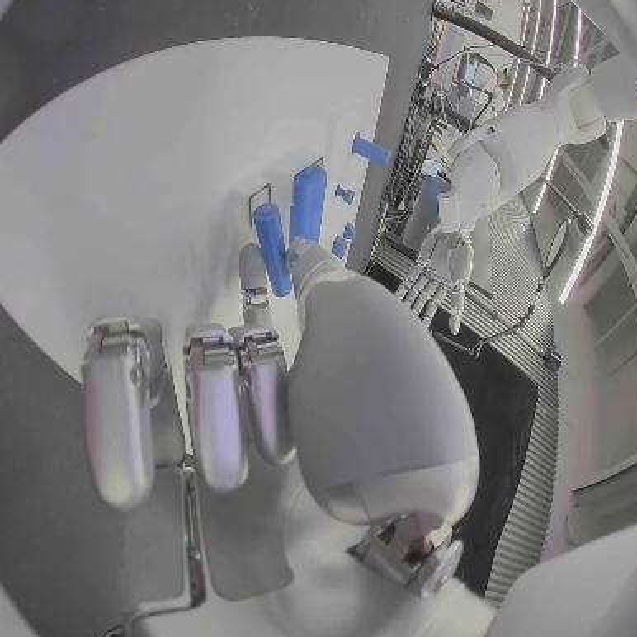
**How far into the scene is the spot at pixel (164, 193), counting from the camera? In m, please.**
roughly 0.078 m

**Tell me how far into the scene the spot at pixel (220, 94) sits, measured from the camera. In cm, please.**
roughly 7.7 cm

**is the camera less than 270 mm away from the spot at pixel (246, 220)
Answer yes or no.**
yes

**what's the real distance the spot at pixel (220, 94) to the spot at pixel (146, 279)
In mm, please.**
roughly 80 mm

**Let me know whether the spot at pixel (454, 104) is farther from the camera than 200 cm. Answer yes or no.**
no

